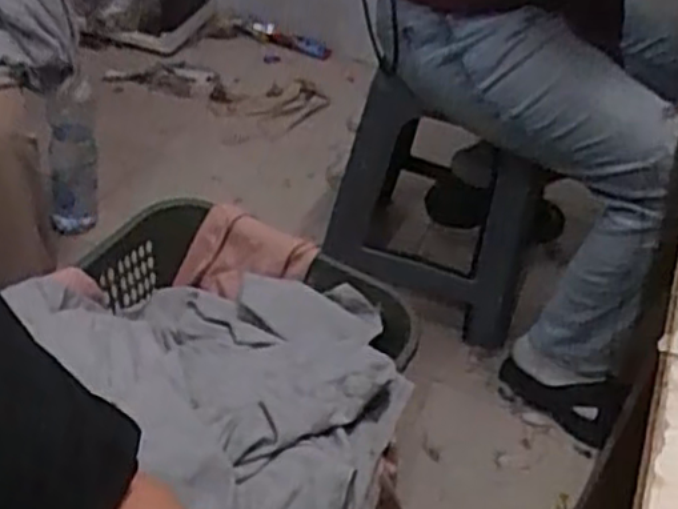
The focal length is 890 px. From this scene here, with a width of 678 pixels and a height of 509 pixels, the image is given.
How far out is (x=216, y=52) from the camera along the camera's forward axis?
2205 mm

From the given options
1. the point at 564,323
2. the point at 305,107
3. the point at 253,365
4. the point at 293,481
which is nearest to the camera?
the point at 293,481

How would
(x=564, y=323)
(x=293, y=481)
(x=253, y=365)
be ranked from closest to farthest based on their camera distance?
1. (x=293, y=481)
2. (x=253, y=365)
3. (x=564, y=323)

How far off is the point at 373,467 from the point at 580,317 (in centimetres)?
51.8

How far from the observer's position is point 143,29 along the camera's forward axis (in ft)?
7.095

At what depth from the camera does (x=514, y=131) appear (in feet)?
4.097

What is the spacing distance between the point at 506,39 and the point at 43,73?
63.3cm

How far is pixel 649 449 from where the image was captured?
1.470 ft

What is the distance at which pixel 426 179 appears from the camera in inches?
69.23

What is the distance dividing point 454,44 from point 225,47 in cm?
112.0

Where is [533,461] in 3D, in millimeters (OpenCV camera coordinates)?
(297, 316, 1372)

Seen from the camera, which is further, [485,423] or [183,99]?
[183,99]

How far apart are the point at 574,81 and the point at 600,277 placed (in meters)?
0.289

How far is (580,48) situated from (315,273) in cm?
44.9

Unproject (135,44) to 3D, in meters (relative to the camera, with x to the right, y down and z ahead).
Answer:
(-0.499, -0.514, 2.172)

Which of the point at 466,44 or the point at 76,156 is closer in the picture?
the point at 466,44

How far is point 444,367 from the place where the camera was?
1533mm

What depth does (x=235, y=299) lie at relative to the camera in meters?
1.221

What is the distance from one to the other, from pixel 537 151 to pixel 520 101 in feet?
0.255

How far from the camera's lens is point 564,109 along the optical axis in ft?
3.916

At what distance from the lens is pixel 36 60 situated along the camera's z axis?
3.987 feet

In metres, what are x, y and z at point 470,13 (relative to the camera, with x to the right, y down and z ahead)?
(0.176, -0.321, 1.197)

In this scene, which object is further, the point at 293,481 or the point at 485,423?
the point at 485,423
